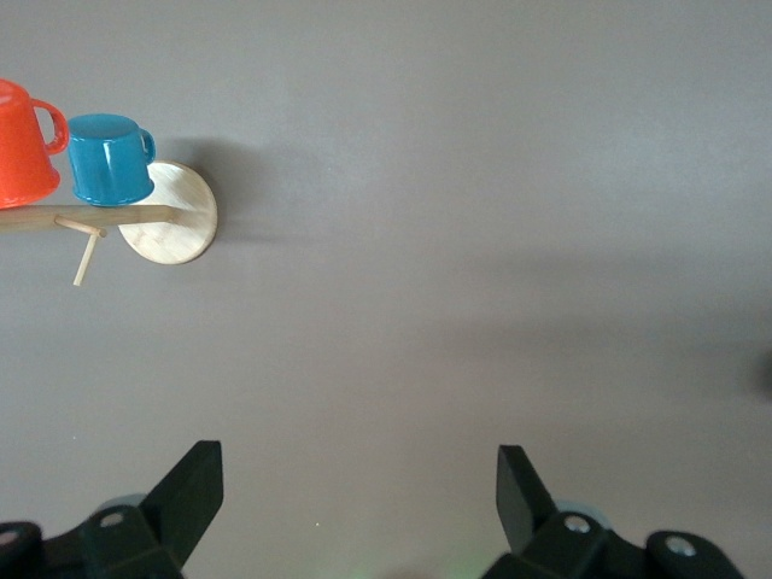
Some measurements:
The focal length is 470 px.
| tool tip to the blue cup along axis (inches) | 12 |
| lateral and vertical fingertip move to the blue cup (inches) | 10 left; 7 up |
